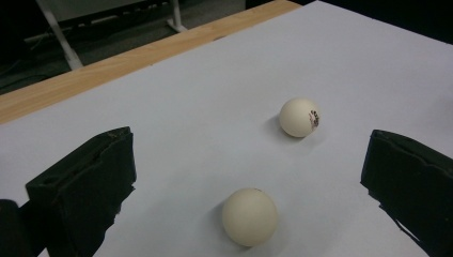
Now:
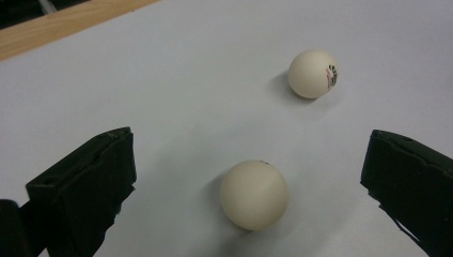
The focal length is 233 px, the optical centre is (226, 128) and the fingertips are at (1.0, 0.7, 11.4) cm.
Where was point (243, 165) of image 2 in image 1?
[239, 192]
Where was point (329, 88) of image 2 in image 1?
[313, 128]
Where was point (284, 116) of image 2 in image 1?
[276, 152]
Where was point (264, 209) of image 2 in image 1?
[258, 226]
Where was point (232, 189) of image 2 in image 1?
[231, 211]
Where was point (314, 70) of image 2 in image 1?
[300, 114]
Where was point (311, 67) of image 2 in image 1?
[297, 112]
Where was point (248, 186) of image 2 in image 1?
[244, 208]
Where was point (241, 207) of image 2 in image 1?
[239, 224]
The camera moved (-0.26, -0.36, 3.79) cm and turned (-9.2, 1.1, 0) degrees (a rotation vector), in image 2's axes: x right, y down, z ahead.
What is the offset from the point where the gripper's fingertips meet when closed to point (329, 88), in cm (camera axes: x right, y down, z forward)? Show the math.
Same point in image 1: (313, 128)
Lens distortion: small
Corrected for the turn = (313, 128) rotated by (9.2, -1.1, 0) degrees = (309, 90)
Parallax in x = 309 - 329 = -20 px
Pixels from centre = 309 - 226 = 83 px
Depth = (focal length * move right - pixels from centre * move ahead) / parallax = (233 * (-0.26) - 83 * 3.79) / (-20) = (-60.58 - 314.57) / (-20) = -375.15 / (-20) = 18.8 cm
Right of the camera = (x - centre x) * depth / focal length = (329 - 226) * 18.8 / 233 = 8.3 cm
Down from the camera = (y - centre y) * depth / focal length = (88 - 128) * 18.8 / 233 = -3.2 cm
From the fingertips = (right, down, depth) - fingertips = (8.3, -3.2, 18.8) - (1.0, 0.7, 11.4) = (7.3, -3.9, 7.4) cm
Would the fingertips close on that exact spot? no
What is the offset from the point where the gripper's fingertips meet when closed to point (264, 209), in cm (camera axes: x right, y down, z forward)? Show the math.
Same point in image 1: (258, 226)
Lens distortion: small
Corrected for the turn = (258, 226) rotated by (9.2, -1.1, 0) degrees = (252, 184)
Parallax in y = 184 - 209 = -25 px
Pixels from centre = 184 - 128 = 56 px
Depth = (focal length * move down - pixels from centre * move ahead) / parallax = (233 * (-0.36) - 56 * 3.79) / (-25) = (-83.88 - 212.24) / (-25) = -296.12 / (-25) = 11.8 cm
Right of the camera = (x - centre x) * depth / focal length = (264 - 226) * 11.8 / 233 = 1.9 cm
Down from the camera = (y - centre y) * depth / focal length = (209 - 128) * 11.8 / 233 = 4.1 cm
From the fingertips = (right, down, depth) - fingertips = (1.9, 4.1, 11.8) - (1.0, 0.7, 11.4) = (0.9, 3.4, 0.4) cm
Would the fingertips close on that exact spot? no
